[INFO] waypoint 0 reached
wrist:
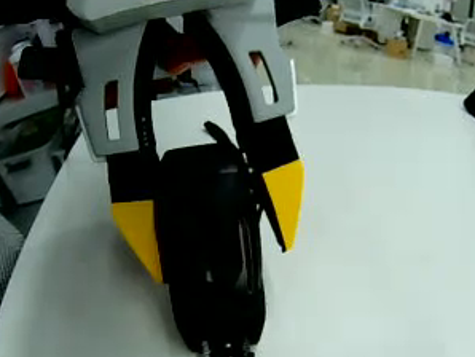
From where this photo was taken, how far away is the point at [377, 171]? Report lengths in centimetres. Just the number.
28.5
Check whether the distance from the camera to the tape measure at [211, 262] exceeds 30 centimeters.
no
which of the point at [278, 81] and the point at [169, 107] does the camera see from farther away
point at [169, 107]
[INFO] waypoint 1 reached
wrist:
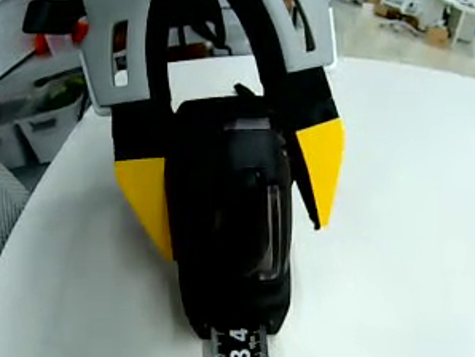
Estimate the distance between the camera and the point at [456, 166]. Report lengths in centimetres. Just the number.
23.6
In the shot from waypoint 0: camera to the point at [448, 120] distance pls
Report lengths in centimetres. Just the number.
38.9
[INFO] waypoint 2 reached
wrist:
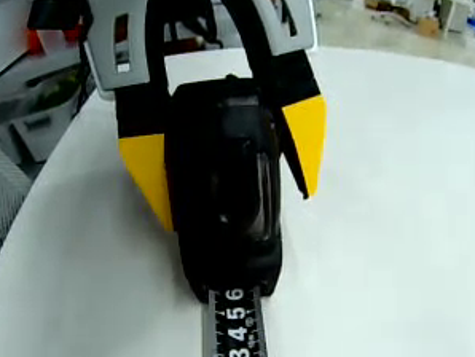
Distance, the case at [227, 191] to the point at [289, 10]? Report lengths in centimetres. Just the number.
8.8
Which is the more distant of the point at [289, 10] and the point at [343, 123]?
point at [343, 123]
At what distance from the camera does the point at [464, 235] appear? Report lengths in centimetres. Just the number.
17.2
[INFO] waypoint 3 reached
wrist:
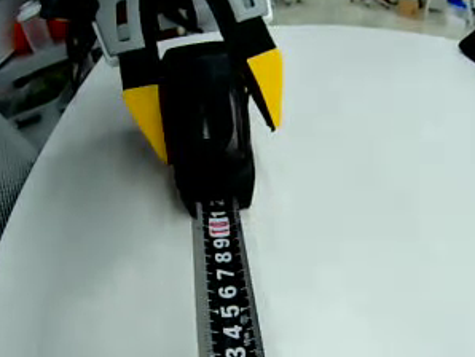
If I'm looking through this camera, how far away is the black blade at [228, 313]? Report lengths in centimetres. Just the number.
13.7
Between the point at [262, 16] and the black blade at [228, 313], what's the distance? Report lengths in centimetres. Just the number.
16.5
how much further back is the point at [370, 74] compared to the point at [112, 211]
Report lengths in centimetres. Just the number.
12.5
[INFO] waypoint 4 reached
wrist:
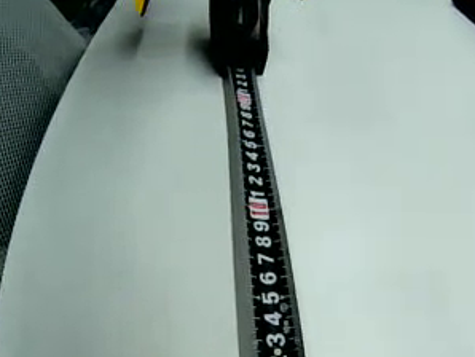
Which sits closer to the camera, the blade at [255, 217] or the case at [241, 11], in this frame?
blade
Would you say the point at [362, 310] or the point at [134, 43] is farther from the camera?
point at [134, 43]
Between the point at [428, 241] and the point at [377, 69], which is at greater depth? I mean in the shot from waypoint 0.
point at [377, 69]
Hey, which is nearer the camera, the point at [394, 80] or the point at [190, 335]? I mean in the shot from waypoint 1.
point at [190, 335]
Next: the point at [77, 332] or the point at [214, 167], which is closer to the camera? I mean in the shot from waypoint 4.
point at [77, 332]
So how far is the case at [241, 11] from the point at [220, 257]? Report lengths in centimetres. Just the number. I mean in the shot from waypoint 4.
19.9
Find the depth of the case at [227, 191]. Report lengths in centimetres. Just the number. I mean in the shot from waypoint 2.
12.6
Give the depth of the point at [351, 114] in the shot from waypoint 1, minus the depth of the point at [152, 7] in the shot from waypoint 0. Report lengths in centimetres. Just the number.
19.6
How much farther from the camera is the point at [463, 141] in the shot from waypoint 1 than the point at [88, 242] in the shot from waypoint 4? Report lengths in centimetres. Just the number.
9.9
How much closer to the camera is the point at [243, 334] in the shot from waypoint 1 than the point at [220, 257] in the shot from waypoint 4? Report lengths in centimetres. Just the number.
3.6
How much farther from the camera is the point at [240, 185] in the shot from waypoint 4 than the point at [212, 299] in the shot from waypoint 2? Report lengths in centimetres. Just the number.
4.6
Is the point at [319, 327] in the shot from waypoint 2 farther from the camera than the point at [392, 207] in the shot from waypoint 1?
no
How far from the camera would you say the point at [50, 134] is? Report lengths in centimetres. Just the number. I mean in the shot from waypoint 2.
129.4
